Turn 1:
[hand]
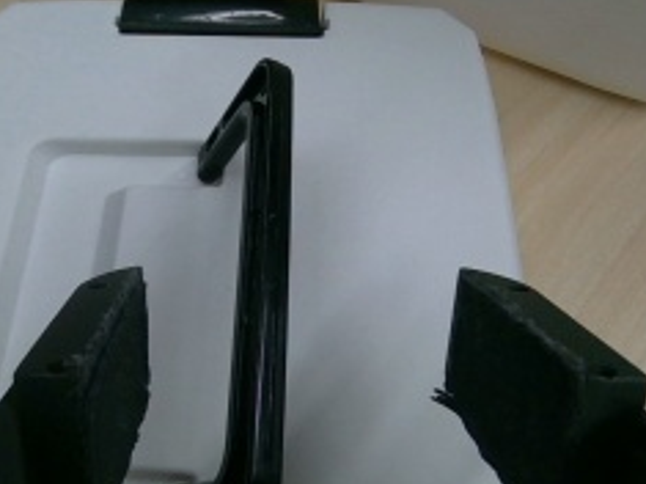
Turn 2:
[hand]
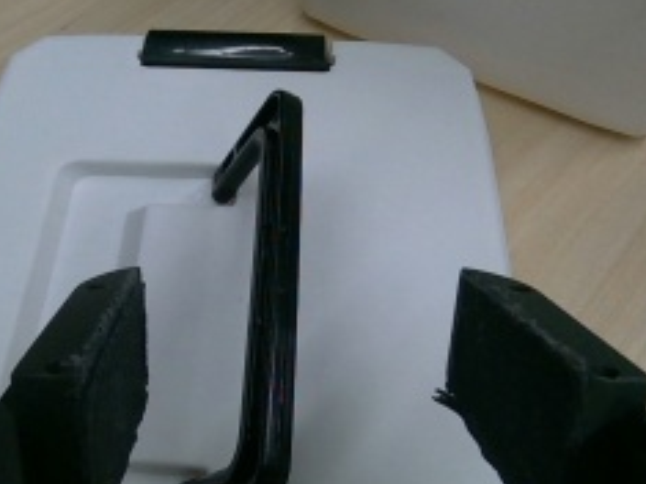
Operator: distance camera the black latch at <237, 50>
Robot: 8.6 inches.
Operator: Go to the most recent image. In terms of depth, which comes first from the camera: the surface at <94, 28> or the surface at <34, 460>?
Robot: The surface at <34, 460>.
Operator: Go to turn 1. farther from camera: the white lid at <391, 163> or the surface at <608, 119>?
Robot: The surface at <608, 119>.
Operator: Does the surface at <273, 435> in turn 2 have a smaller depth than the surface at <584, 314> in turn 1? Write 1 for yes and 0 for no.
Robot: 1
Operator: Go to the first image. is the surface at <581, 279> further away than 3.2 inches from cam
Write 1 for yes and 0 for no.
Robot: 1
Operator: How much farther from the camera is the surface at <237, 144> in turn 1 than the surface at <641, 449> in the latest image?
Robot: 3.4 inches.
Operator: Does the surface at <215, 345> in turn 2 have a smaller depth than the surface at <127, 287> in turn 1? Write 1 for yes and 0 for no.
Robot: 0
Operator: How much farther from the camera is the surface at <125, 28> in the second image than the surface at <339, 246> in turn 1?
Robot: 3.7 inches.
